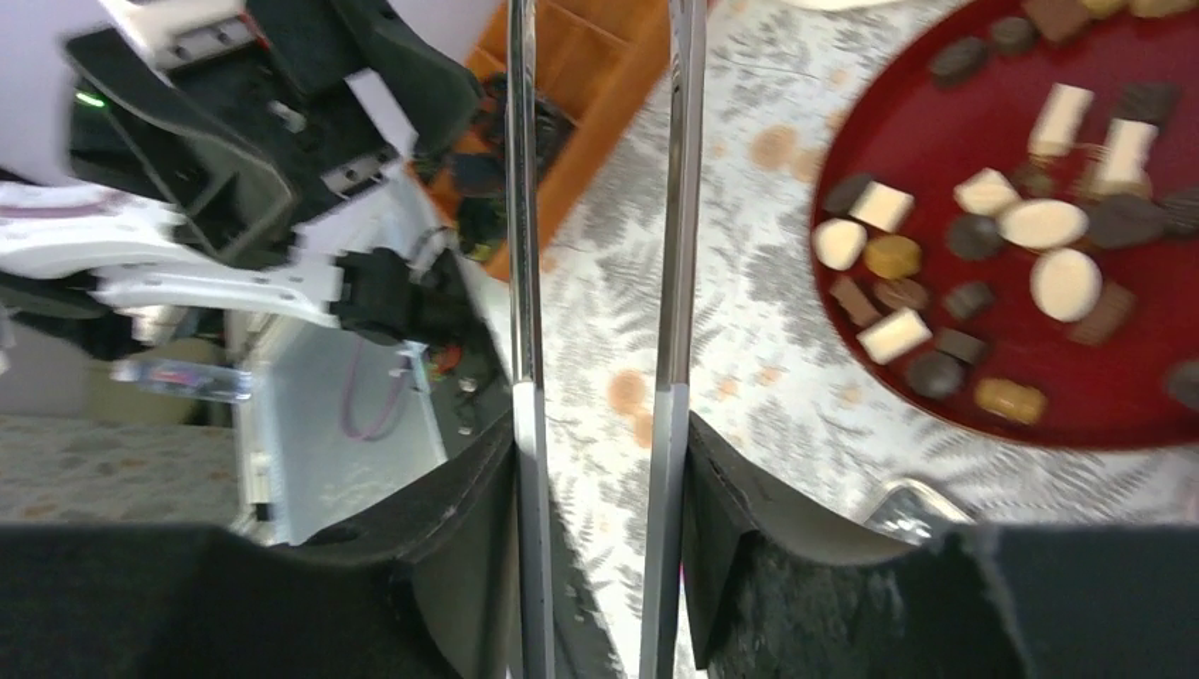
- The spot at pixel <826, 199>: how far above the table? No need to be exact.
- 2 centimeters.
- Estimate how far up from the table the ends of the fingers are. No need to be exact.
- 31 centimeters.
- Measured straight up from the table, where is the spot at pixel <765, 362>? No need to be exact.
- 0 centimeters.
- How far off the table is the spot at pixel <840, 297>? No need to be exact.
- 2 centimeters.
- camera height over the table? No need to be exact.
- 43 centimeters.
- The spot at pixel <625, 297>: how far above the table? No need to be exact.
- 0 centimeters.
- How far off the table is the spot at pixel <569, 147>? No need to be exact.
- 5 centimeters.
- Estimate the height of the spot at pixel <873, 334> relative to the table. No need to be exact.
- 2 centimeters.
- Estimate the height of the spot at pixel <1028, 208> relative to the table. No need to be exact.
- 2 centimeters.
